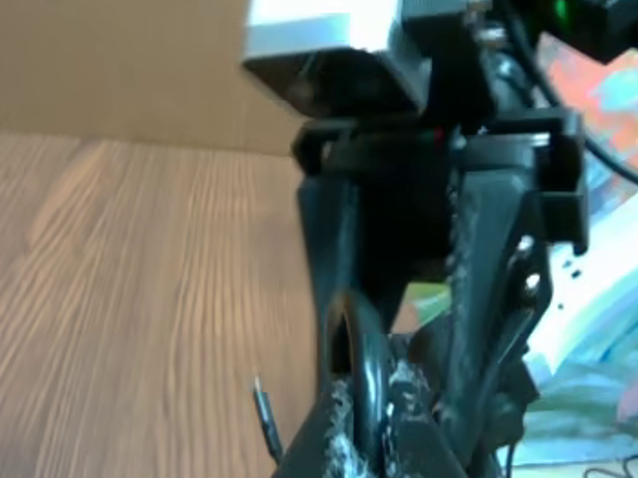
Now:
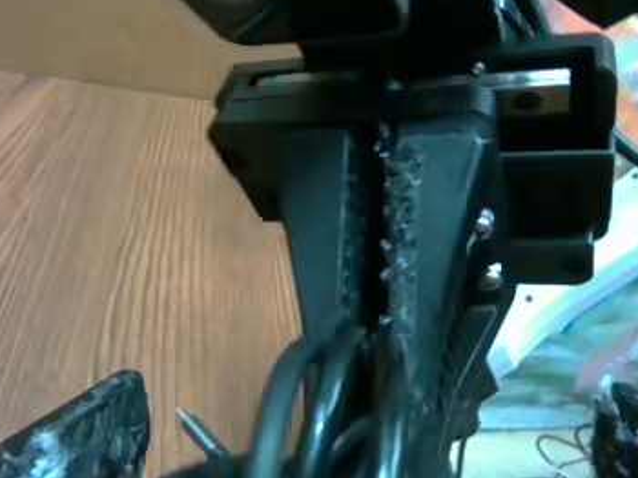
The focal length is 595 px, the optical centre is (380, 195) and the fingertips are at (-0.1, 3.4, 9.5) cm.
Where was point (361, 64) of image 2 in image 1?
[399, 129]
